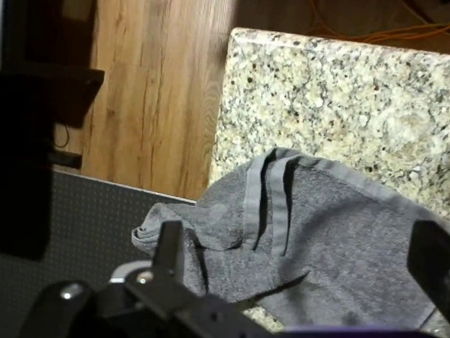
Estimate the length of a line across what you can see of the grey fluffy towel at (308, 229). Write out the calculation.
Real size ≈ 20.7 cm
Opposite edges: (278, 318), (332, 161)
Apparent size = √((332 − 278)² + (318 − 161)²) = 166 px
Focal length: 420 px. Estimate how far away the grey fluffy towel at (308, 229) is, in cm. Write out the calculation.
Depth = focal length × real size ÷ apparent size = 420 × 20.7 ÷ 166 = 52.4 cm
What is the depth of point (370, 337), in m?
0.095
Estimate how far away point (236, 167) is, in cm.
52.3
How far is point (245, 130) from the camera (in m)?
0.533
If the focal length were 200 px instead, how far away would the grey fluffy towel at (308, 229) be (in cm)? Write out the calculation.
Depth = focal length × real size ÷ apparent size = 200 × 20.7 ÷ 166 = 24.9 cm
